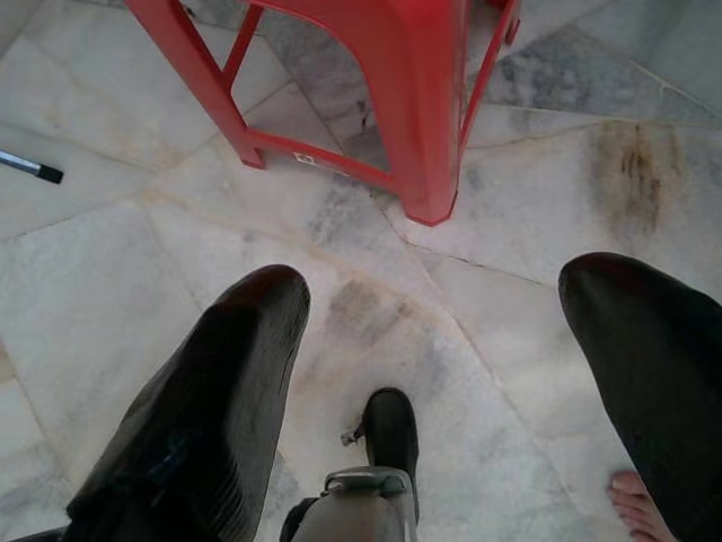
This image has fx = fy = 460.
Find the depth of the red stool at [384, 102]. Give it in mm. 356
Where along the depth axis is the point at [306, 166], counting from the camera (mm)? 696
What is the depth value of the point at [701, 124] (mm)? 631
